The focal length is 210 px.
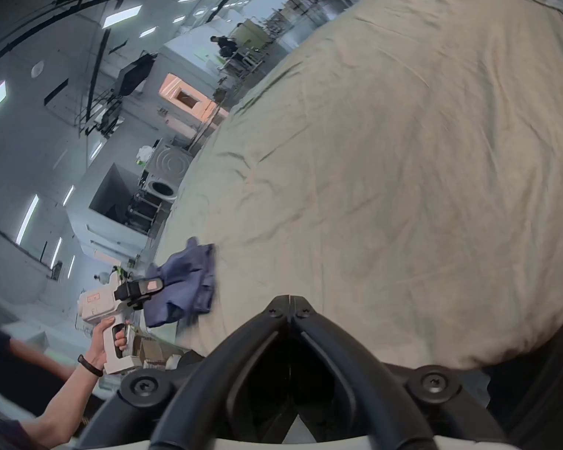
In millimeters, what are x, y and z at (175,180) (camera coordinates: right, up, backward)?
(-1442, 576, -2573)

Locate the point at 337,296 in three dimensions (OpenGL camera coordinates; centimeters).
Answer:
(5.4, -6.9, -19.0)

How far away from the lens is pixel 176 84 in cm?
561.8

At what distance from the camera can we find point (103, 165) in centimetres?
515.0

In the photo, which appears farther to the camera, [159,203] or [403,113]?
[159,203]

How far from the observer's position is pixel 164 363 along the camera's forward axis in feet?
3.753

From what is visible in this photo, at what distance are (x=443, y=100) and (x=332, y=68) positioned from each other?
0.319 metres

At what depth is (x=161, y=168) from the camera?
8.069 ft

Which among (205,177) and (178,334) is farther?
(205,177)

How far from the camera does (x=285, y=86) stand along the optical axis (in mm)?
549

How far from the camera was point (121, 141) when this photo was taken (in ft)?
18.534

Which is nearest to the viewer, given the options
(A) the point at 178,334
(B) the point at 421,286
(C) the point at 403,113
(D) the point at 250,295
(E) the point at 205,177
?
(B) the point at 421,286

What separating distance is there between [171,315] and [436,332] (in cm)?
43.4

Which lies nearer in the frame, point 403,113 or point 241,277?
point 403,113

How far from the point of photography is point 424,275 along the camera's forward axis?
138 millimetres

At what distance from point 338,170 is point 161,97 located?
27.558 feet

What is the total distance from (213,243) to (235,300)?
18.1cm

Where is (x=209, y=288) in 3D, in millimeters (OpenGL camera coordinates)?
(-134, -119, -370)

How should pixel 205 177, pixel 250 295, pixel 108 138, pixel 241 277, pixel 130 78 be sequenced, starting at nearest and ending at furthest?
1. pixel 250 295
2. pixel 241 277
3. pixel 205 177
4. pixel 130 78
5. pixel 108 138

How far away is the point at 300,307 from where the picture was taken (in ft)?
0.307

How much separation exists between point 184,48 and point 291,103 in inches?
294.94

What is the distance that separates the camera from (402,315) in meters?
0.139

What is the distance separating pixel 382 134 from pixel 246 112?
687 millimetres
